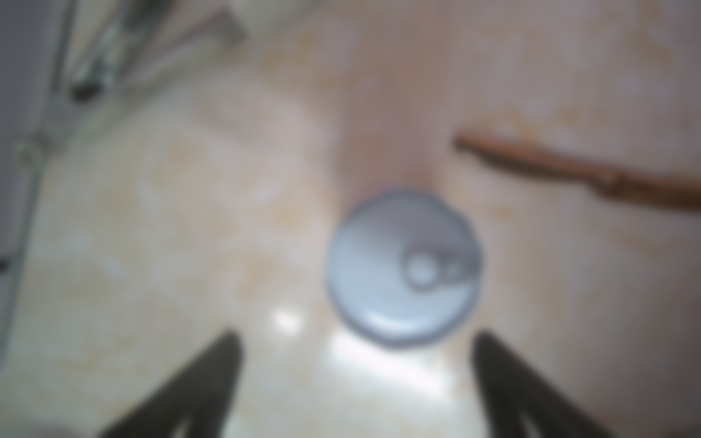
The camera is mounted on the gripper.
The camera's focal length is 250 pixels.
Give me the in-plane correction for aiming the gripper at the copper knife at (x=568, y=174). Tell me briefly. It needs 5.7 inches to the right and 1.3 inches up.
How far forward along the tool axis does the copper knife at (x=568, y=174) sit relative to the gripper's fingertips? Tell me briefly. I'd say 3.7 inches.
